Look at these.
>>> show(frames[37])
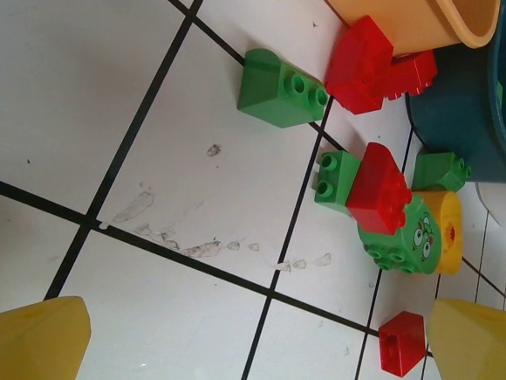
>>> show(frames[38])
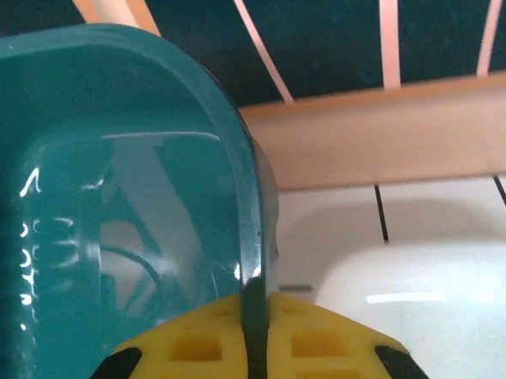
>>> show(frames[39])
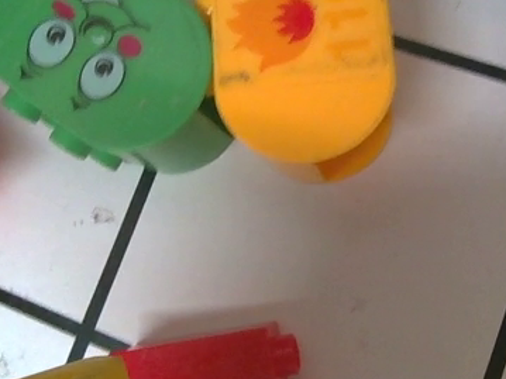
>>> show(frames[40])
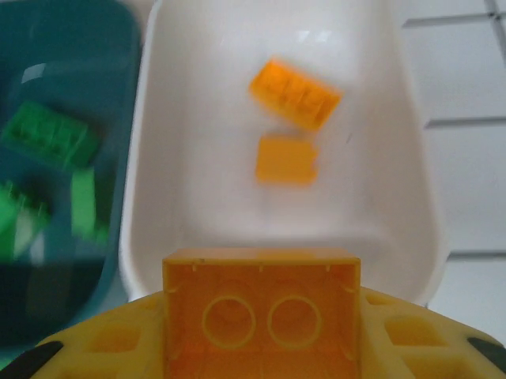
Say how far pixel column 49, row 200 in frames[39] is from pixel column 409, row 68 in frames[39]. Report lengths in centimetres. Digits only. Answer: 10.4
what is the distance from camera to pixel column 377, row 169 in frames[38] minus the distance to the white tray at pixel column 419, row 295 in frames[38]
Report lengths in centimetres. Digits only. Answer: 5.8
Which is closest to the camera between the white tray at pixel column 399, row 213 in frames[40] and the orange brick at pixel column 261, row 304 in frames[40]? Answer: orange brick
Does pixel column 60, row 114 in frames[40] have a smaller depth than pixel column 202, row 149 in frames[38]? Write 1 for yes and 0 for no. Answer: 0
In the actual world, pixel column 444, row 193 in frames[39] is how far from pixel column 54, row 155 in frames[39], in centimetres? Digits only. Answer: 10.7
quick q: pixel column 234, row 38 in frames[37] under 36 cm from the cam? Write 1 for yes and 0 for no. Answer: 1
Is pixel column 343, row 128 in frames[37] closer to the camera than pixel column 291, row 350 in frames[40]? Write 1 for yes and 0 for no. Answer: 0
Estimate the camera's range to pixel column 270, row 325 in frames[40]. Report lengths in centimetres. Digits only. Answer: 7.8
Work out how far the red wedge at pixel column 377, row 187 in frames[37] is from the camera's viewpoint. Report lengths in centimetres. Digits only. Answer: 19.3
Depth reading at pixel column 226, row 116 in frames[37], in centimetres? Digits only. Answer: 16.6
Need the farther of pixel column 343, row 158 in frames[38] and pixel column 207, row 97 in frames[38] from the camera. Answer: pixel column 343, row 158 in frames[38]
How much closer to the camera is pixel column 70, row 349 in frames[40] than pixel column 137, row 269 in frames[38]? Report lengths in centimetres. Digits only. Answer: 8.2
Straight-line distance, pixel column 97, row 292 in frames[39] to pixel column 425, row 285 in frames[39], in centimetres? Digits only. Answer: 8.5
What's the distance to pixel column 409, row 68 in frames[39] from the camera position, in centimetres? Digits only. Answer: 14.2
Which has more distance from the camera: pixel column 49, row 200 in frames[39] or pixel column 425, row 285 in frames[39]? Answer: pixel column 49, row 200 in frames[39]
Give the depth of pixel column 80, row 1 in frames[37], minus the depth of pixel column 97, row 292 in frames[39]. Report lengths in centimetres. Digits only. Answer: -2.7
